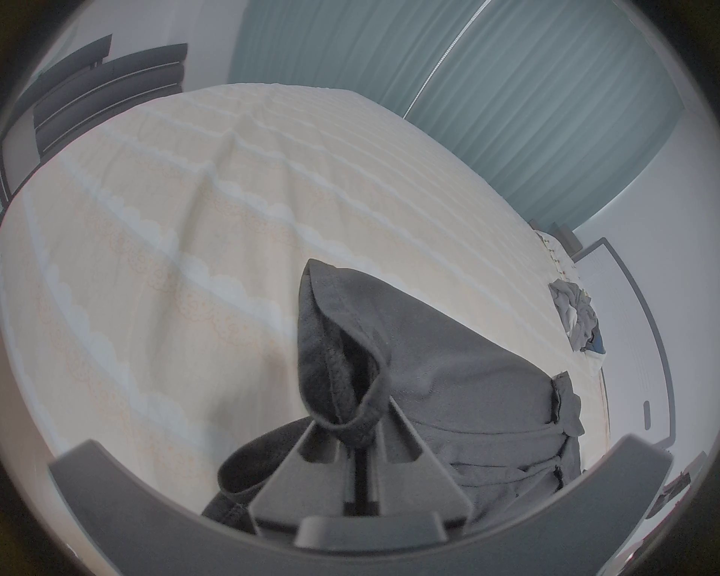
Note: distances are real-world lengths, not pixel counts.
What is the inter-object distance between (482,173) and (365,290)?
1.63m

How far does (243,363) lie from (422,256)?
19.2 centimetres

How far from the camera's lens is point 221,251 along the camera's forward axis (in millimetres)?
111

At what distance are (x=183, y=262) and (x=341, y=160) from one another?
9.03 inches

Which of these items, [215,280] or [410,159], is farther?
[410,159]

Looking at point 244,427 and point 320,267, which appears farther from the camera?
point 320,267

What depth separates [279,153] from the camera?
18.8cm

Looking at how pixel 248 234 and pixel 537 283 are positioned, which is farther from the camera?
pixel 537 283

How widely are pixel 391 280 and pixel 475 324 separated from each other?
117 mm

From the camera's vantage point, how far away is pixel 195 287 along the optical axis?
94 millimetres

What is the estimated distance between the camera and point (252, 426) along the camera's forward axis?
7.7 centimetres

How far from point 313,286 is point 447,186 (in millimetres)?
438

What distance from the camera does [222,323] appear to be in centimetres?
9.4

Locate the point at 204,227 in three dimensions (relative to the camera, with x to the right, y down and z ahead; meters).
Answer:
(-0.108, -0.043, 0.112)

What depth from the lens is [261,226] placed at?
13.3 cm

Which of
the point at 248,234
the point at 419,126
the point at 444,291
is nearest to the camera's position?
the point at 248,234

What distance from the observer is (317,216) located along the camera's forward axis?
165mm

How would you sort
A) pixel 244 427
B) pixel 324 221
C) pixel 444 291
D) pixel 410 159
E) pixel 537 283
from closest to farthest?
pixel 244 427 → pixel 324 221 → pixel 444 291 → pixel 410 159 → pixel 537 283

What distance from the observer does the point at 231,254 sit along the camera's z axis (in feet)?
0.37

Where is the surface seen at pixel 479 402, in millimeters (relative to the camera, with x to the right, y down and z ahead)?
(108, 102, 142)

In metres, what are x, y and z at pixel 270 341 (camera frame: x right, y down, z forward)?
(-0.049, 0.030, 0.102)

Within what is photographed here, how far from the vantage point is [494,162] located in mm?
1079

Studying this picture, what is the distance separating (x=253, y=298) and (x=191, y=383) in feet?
0.19
